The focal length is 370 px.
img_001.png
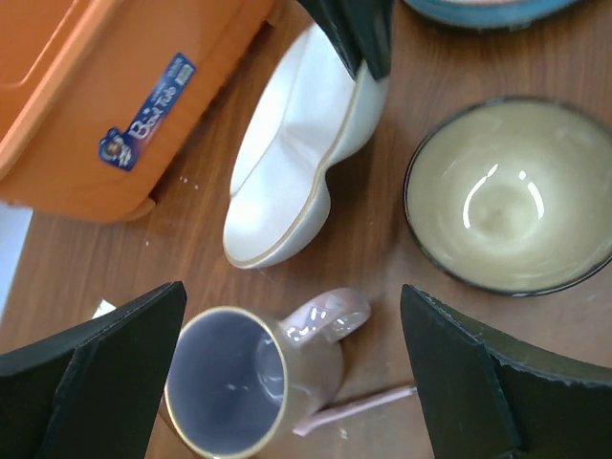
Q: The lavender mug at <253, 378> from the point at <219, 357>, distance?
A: Estimated: 52 millimeters.
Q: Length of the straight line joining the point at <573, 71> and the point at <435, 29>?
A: That's roughly 121 millimeters.
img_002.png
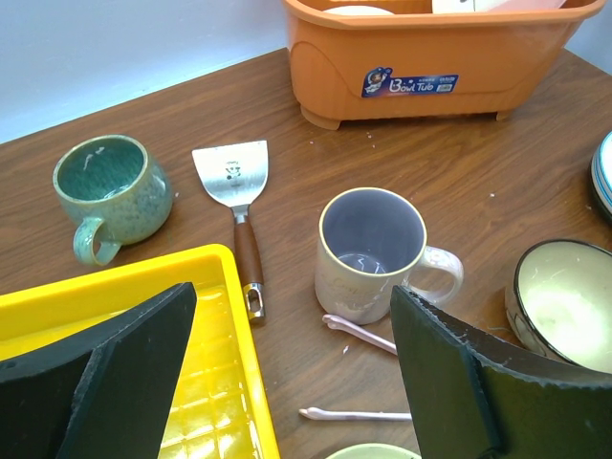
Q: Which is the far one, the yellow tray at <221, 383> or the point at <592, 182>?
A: Probably the point at <592, 182>.
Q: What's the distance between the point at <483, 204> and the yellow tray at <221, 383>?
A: Best guess: 365 millimeters.
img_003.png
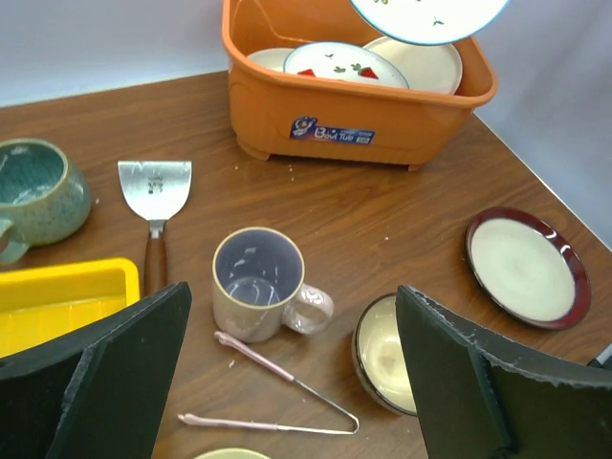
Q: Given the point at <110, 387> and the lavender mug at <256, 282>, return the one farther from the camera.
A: The lavender mug at <256, 282> is the more distant one.
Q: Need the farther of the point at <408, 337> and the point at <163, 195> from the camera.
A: The point at <163, 195> lies farther out.
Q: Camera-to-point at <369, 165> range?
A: The depth is 617 millimeters.
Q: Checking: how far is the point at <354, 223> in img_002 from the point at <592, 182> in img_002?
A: 324 millimeters
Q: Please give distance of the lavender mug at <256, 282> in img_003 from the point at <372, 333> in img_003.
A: Roughly 149 millimeters.
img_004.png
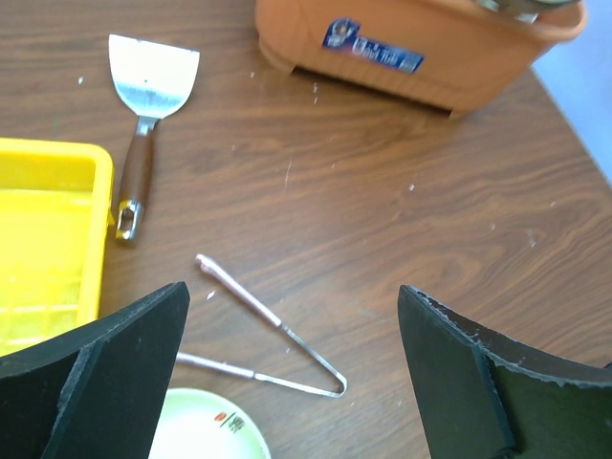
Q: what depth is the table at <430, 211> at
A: The depth is 464 millimeters.
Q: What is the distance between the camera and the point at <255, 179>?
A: Roughly 410 millimeters from the viewpoint.
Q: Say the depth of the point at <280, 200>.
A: Looks like 409 millimeters.
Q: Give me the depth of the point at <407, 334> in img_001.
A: Depth: 139 millimeters.
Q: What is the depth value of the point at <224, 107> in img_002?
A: I'd say 547 millimeters.
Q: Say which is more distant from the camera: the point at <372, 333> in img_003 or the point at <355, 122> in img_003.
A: the point at <355, 122> in img_003
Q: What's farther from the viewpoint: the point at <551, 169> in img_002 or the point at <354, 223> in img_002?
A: The point at <551, 169> in img_002 is the more distant one.
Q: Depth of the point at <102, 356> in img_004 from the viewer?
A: About 86 millimeters from the camera.
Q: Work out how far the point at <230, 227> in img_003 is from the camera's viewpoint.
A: I'd say 499 millimeters.
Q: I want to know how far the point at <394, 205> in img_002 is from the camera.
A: About 322 millimeters.
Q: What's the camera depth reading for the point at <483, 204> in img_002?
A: The point at <483, 204> in img_002 sits about 462 millimeters away.
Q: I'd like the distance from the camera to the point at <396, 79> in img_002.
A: I'd estimate 448 millimeters.
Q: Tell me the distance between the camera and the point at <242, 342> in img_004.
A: It's roughly 339 millimeters from the lens.
